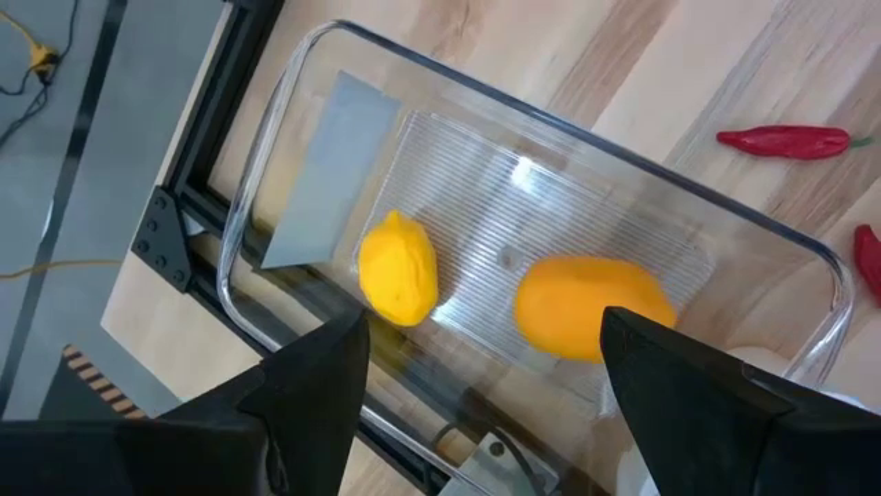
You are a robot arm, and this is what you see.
The longest visible dimension of the knobbly yellow lemon seen at (395, 256) is 6.8 cm.
The true width of the knobbly yellow lemon seen at (395, 256) is 4.6 cm.
